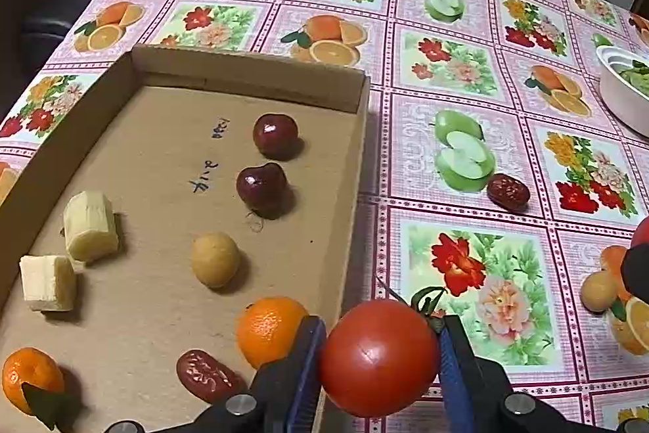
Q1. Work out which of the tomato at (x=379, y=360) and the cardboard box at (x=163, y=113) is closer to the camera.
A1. tomato

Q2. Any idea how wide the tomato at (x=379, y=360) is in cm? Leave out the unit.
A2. 3.0

